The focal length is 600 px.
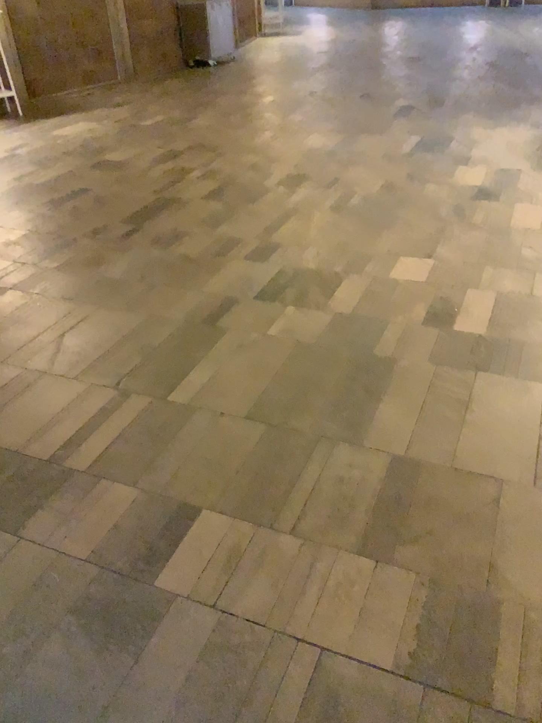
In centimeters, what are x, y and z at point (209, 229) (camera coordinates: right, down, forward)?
(-40, -83, 399)

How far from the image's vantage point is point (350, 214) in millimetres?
4059

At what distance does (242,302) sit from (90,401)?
99cm

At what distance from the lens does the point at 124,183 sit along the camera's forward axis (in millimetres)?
4914

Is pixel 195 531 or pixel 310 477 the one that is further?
pixel 310 477

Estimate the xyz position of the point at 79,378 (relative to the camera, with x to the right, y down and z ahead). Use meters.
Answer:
(-0.82, 0.11, 2.60)

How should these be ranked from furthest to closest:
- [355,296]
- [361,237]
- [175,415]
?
[361,237], [355,296], [175,415]

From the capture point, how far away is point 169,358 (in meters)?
2.69

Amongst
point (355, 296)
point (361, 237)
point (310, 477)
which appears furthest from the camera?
point (361, 237)

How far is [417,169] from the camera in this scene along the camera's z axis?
4.71 metres

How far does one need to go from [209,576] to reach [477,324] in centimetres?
173

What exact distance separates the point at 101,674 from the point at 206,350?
1488 millimetres

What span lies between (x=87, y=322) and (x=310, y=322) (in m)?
1.12

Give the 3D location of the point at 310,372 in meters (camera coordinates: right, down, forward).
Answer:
(0.17, 0.08, 2.53)

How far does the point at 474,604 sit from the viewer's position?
1586 millimetres

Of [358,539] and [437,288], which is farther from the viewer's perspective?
[437,288]

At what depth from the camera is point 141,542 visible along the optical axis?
71.7 inches

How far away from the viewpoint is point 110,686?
1.44m

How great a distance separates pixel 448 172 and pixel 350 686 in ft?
13.2

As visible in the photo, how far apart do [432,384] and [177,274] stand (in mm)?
1663

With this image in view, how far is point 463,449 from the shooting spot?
6.86 ft

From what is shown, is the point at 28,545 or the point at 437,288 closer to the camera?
the point at 28,545

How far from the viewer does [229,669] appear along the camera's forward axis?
4.82ft
